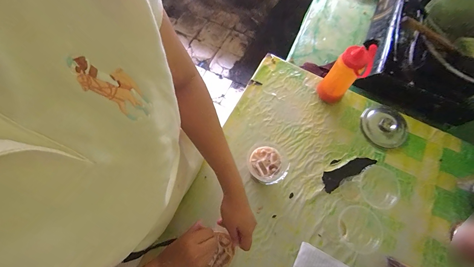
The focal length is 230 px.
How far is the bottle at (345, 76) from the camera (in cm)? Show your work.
Endpoints: (375, 44), (320, 99)
True size ≈ 20.8 cm
Size in pixels = sqrt((375 - 320)^2 + (99 - 44)^2) = 78 px
Depth = focal length * true size / size in pixels = 230 * 20.8 / 78 = 61.3 cm
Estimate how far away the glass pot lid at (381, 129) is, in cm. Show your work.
Endpoints: (359, 127), (407, 127)
True size ≈ 14.2 cm
Size in pixels = 407 - 359 = 48 px
Depth = focal length * true size / size in pixels = 230 * 14.2 / 48 = 68.0 cm
